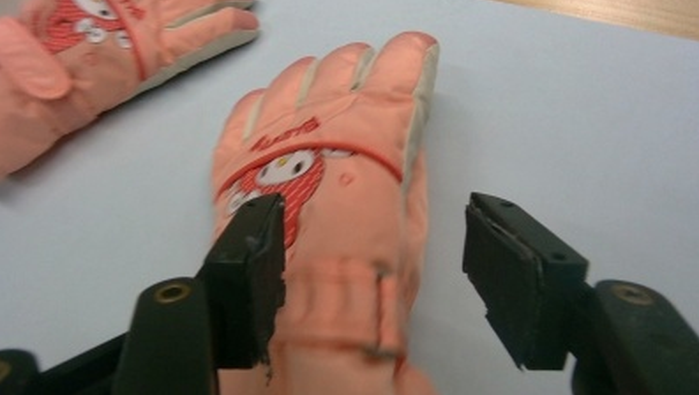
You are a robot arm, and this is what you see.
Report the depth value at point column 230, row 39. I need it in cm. 24.3 cm.
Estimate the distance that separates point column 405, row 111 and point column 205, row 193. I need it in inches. Straight line: 4.5 in.
